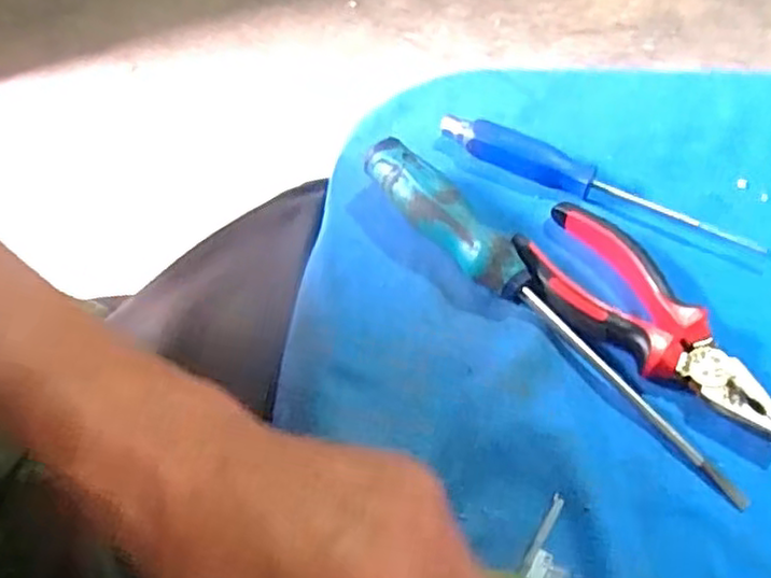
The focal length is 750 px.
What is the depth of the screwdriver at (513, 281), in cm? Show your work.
Edges: (373, 148), (745, 509)
Actual span across the view ≈ 25.5 cm
Span in pixels = √((745 - 373)² + (509 - 148)²) = 518 px
Distance = focal length × actual span / span in pixels = 750 × 25.5 / 518 = 36.9 cm
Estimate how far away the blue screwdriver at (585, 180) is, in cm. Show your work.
Edges: (442, 118), (760, 252)
Actual span across the view ≈ 19.4 cm
Span in pixels = √((760 - 442)² + (252 - 118)²) = 345 px
Distance = focal length × actual span / span in pixels = 750 × 19.4 / 345 = 42.2 cm
